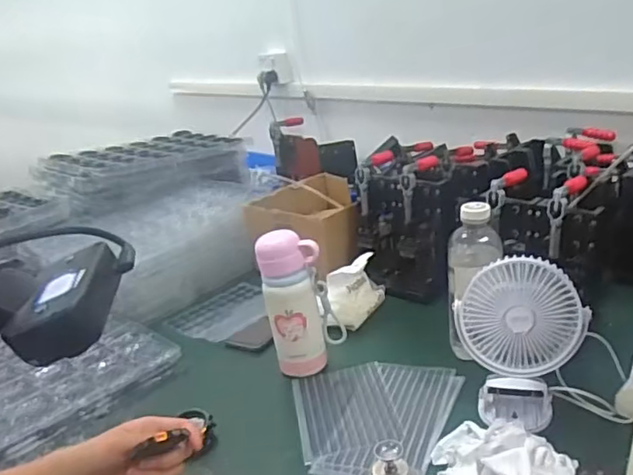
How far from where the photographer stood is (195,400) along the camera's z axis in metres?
0.839

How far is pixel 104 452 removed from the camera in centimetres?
57.4

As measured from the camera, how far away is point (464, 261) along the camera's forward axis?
786mm

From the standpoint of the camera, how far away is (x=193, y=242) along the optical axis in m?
1.183

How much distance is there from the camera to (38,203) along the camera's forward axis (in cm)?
135.5

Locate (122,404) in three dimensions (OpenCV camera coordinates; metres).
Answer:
(-0.277, 0.244, 0.852)

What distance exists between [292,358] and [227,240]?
18.50 inches

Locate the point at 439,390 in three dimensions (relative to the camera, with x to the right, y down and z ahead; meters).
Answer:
(0.171, 0.212, 0.762)

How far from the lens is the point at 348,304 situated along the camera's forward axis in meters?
0.949

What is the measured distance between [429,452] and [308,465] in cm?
14.6

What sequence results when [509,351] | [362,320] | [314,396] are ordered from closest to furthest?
[509,351], [314,396], [362,320]

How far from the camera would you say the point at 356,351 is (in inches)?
35.15

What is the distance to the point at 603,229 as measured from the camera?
0.978 meters

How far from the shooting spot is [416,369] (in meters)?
0.817

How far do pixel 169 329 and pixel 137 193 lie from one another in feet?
1.499

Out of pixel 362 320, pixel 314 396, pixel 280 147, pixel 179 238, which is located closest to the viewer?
pixel 314 396

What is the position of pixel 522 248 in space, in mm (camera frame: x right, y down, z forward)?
(329, 18, 886)

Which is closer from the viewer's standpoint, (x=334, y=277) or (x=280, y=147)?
(x=334, y=277)

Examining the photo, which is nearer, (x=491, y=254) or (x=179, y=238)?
(x=491, y=254)

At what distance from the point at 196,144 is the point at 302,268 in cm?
88.0

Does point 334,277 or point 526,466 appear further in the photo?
point 334,277

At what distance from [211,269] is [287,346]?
0.422 metres

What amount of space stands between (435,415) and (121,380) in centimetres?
47.5
